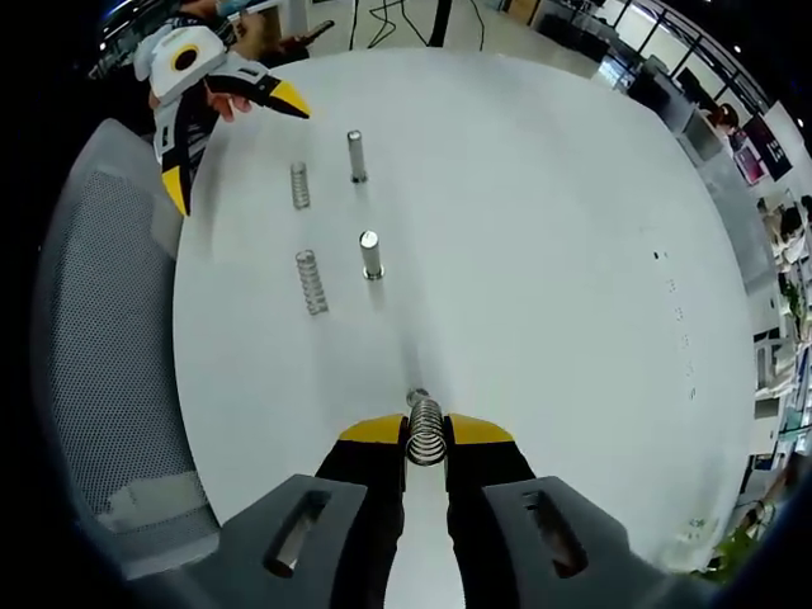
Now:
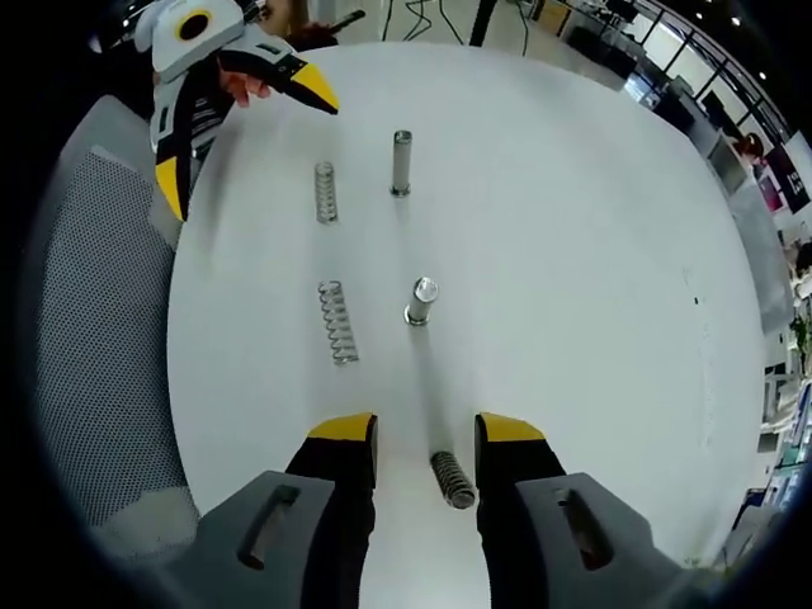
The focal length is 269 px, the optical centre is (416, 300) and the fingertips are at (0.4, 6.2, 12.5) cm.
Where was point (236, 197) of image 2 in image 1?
[228, 195]
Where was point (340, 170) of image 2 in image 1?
[312, 167]
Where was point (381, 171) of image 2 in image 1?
[344, 165]
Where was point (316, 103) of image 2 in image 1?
[291, 111]
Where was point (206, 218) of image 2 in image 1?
[203, 215]
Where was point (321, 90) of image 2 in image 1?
[295, 101]
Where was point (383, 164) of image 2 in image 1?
[347, 158]
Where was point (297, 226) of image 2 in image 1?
[278, 214]
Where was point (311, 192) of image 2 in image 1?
[288, 186]
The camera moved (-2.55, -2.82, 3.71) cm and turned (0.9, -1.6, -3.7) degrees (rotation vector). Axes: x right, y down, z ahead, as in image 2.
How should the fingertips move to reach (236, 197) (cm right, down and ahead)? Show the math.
Match in image 1: (228, 195)
Lens distortion: too large to triangulate
Depth by eye ≈ 19.1 cm
Right of the camera ≈ -16.2 cm
Down from the camera ≈ -9.4 cm
From the fingertips = (right, down, depth) - fingertips = (-16.2, -9.4, 19.1) - (0.4, 6.2, 12.5) = (-16.6, -15.6, 6.6) cm
Between the fingers? no
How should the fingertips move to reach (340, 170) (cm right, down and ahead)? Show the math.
Match in image 1: (312, 167)
Lens distortion: too large to triangulate
Depth by eye ≈ 20.3 cm
Right of the camera ≈ -6.4 cm
Down from the camera ≈ -11.0 cm
From the fingertips = (right, down, depth) - fingertips = (-6.4, -11.0, 20.3) - (0.4, 6.2, 12.5) = (-6.8, -17.2, 7.8) cm
Between the fingers? no
